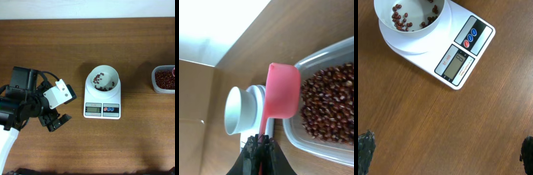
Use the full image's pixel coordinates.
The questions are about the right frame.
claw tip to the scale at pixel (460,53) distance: 243 mm
